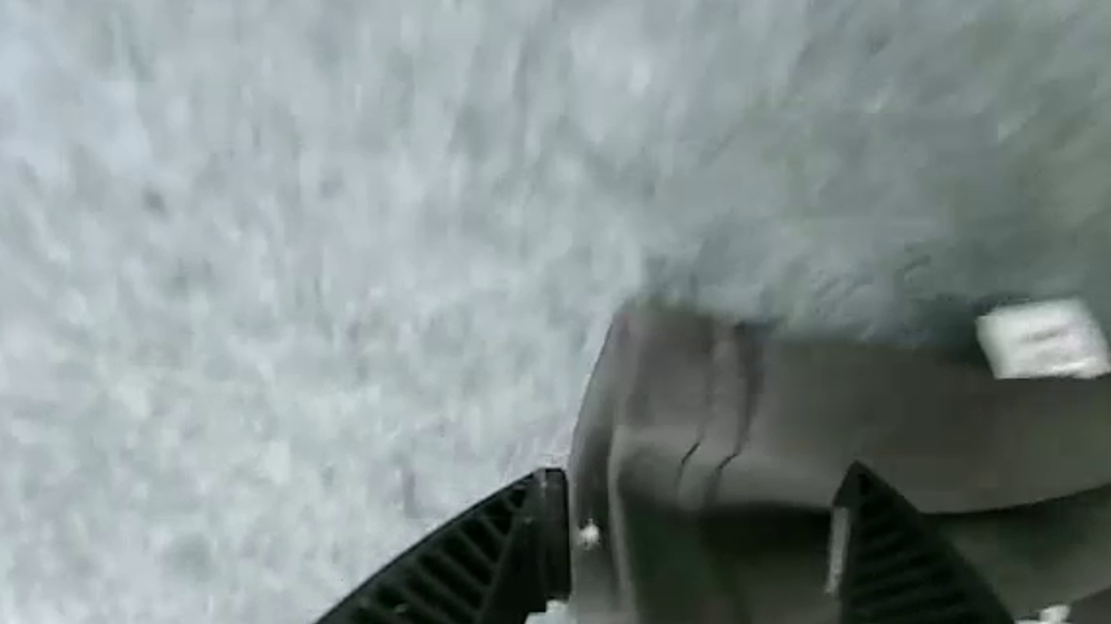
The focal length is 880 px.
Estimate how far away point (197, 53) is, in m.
0.136
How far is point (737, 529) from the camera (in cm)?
15.7
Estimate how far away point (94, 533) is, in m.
0.187
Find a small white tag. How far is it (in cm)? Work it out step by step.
Pixel: (1045, 338)
Opposite edges: (979, 339), (1106, 339)
Apparent size = 1106 − 979 = 127 px
Actual size ≈ 2.2 cm
Distance = focal length × actual size / apparent size = 880 × 2.2 / 127 = 15.2 cm
